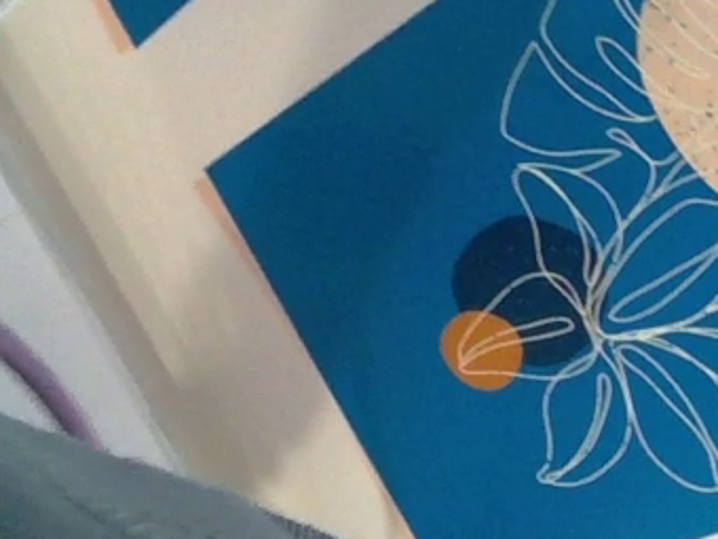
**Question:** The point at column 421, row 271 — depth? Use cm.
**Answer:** 61.3

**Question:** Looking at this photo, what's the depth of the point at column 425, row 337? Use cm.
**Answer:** 62.4

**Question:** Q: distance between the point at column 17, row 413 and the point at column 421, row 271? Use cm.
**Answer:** 30.4

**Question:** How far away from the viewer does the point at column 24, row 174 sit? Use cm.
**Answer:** 70.8

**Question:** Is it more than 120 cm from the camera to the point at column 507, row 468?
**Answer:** No

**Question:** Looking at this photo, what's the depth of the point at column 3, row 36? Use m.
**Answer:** 0.725

